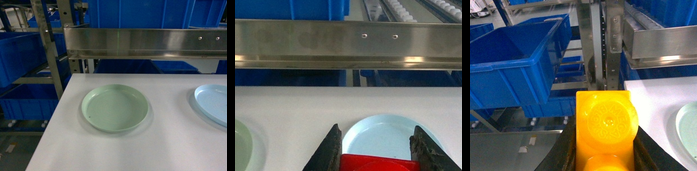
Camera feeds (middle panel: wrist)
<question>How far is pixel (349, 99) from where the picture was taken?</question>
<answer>Pixel (349, 99) lies at roughly 0.502 m from the camera.</answer>
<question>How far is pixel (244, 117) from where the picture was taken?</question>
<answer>Pixel (244, 117) lies at roughly 0.455 m from the camera.</answer>
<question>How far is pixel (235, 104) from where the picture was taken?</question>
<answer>Pixel (235, 104) lies at roughly 0.481 m from the camera.</answer>
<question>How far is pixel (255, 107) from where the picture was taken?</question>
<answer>Pixel (255, 107) lies at roughly 0.478 m from the camera.</answer>
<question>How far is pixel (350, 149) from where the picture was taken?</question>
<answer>Pixel (350, 149) lies at roughly 0.401 m from the camera.</answer>
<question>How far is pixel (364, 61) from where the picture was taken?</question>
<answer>Pixel (364, 61) lies at roughly 0.443 m from the camera.</answer>
